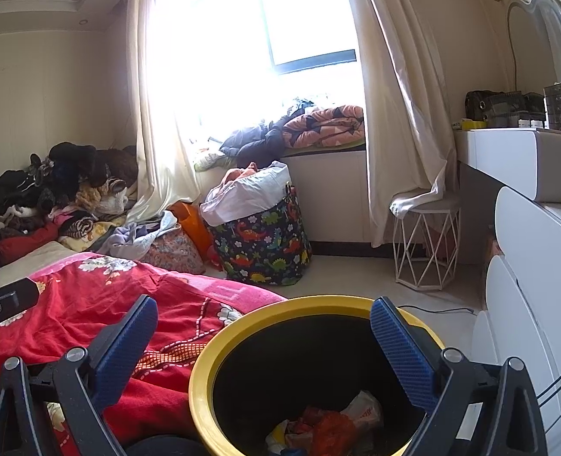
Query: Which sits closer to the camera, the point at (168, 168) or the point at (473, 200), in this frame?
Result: the point at (473, 200)
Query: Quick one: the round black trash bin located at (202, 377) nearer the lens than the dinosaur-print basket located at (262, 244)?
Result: yep
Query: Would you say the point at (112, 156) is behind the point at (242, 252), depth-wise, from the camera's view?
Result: yep
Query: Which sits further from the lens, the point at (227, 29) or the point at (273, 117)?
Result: the point at (227, 29)
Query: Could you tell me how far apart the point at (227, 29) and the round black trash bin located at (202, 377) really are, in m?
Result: 2.86m
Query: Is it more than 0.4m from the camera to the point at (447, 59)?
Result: yep
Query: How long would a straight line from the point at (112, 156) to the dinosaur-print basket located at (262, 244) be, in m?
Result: 1.45m
